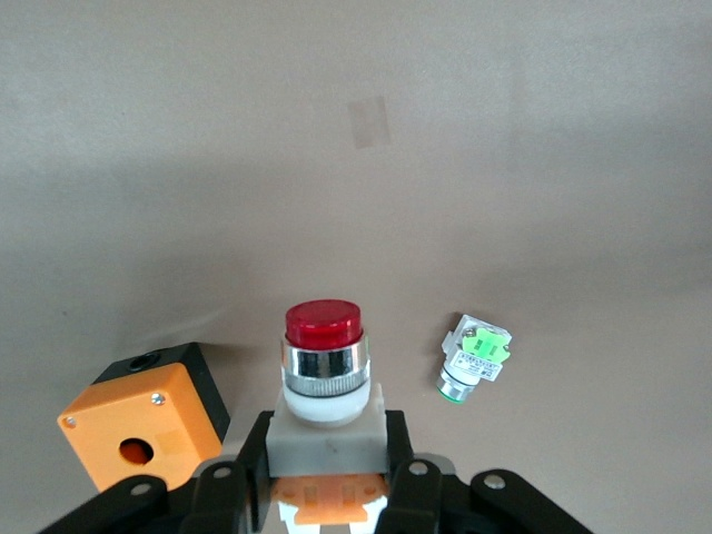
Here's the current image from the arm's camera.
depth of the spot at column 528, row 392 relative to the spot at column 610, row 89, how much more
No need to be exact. About 7 cm.
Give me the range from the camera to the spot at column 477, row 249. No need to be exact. About 31 cm.
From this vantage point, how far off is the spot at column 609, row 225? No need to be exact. About 31 cm.
